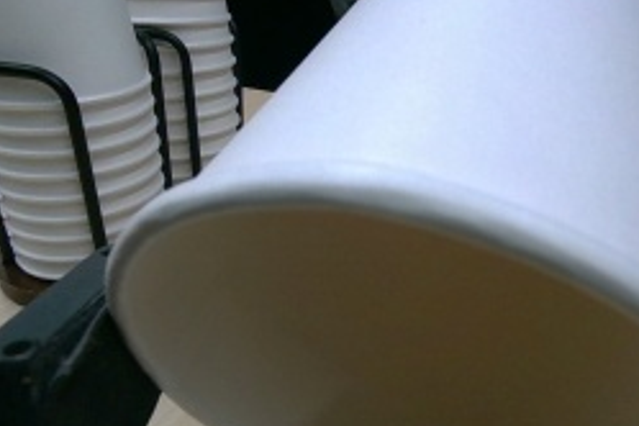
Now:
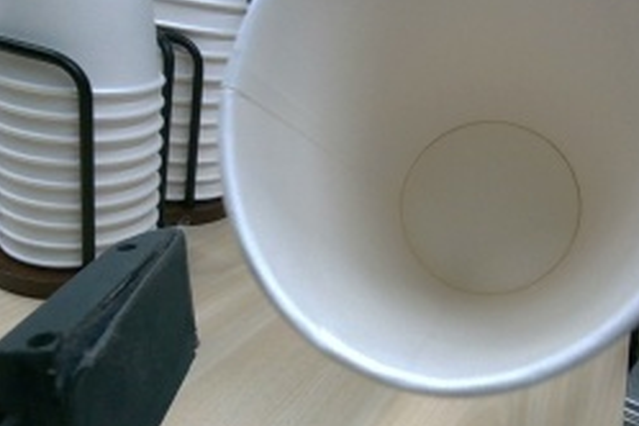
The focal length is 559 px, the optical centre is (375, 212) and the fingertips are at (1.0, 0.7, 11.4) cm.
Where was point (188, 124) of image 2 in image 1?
[184, 119]
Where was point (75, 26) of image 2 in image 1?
[51, 39]
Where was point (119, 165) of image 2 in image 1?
[119, 170]
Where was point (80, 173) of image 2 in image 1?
[81, 184]
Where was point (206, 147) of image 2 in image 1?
[208, 139]
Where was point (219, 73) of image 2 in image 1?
[208, 62]
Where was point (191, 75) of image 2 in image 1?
[179, 69]
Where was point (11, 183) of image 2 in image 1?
[17, 203]
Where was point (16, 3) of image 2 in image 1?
out of view
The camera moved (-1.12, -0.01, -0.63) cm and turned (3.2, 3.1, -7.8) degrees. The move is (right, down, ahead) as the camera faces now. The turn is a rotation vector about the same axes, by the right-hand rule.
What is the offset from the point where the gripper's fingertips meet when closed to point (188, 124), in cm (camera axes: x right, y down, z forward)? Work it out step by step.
Match in image 1: (184, 119)
Lens distortion: small
With the camera's turn undone = (184, 119) rotated by (-3.2, -3.1, 7.8) degrees = (164, 122)
Shift in x = 164 - 188 = -24 px
Pixels from centre = 164 - 375 = -211 px
Depth = (focal length * move right - pixels from centre * move ahead) / shift = (559 * (-1.12) - (-211) * (-0.63)) / (-24) = (-626.08 - 132.93) / (-24) = -759.01 / (-24) = 31.6 cm
Right of the camera = (x - centre x) * depth / focal length = (188 - 375) * 31.6 / 559 = -10.6 cm
Down from the camera = (y - centre y) * depth / focal length = (124 - 212) * 31.6 / 559 = -5.0 cm
Offset = (right, down, depth) - fingertips = (-10.6, -5.0, 31.6) - (1.0, 0.7, 11.4) = (-11.6, -5.7, 20.2) cm
Between the fingers? no
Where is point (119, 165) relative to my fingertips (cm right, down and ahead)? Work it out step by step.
Match in image 1: (119, 170)
Lens distortion: small
With the camera's turn undone = (119, 170) rotated by (-3.2, -3.1, 7.8) degrees = (89, 163)
Shift in x = 89 - 119 = -30 px
Pixels from centre = 89 - 375 = -286 px
Depth = (focal length * move right - pixels from centre * move ahead) / shift = (559 * (-1.12) - (-286) * (-0.63)) / (-30) = (-626.08 - 180.18) / (-30) = -806.26 / (-30) = 26.9 cm
Right of the camera = (x - centre x) * depth / focal length = (119 - 375) * 26.9 / 559 = -12.3 cm
Down from the camera = (y - centre y) * depth / focal length = (165 - 212) * 26.9 / 559 = -2.3 cm
Offset = (right, down, depth) - fingertips = (-12.3, -2.3, 26.9) - (1.0, 0.7, 11.4) = (-13.3, -3.0, 15.5) cm
Between the fingers? no
